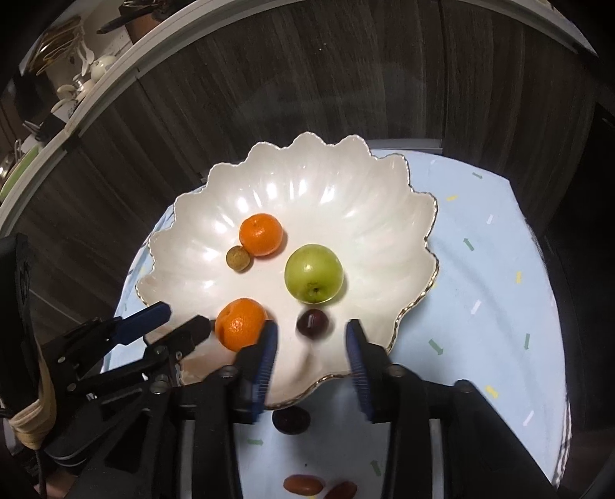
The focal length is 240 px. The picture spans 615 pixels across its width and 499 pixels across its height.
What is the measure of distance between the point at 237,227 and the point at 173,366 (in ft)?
0.677

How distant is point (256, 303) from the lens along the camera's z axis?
0.620 ft

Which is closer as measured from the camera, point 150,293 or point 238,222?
point 150,293

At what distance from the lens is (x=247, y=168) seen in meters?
0.277

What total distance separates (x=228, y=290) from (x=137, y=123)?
520 mm

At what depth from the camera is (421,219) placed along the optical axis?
169 millimetres

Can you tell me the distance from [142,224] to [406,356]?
3.074 ft

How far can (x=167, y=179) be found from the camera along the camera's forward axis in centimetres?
54.7

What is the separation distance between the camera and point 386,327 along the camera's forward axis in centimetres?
13.9

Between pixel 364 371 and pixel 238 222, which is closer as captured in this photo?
pixel 364 371

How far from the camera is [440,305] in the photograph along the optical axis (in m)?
0.182

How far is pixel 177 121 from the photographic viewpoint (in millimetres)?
395

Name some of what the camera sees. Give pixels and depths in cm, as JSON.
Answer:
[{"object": "dark plum", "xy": [312, 323], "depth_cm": 17.4}, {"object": "pale blue cloth", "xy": [481, 269], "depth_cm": 18.5}, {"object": "green apple", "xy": [313, 273], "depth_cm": 17.9}, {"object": "small brown longan", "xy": [238, 259], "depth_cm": 23.4}, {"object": "scalloped white bowl", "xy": [346, 200], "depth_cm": 25.1}, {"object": "mandarin", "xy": [260, 234], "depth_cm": 22.9}]

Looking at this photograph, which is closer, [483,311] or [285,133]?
[483,311]

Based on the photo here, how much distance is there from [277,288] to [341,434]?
5.74 inches

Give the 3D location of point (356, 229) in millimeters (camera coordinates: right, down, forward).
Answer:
(47, -36, 240)

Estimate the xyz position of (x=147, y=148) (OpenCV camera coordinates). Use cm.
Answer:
(-42.5, -30.1, 45.2)

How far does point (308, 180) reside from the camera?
26.9 cm
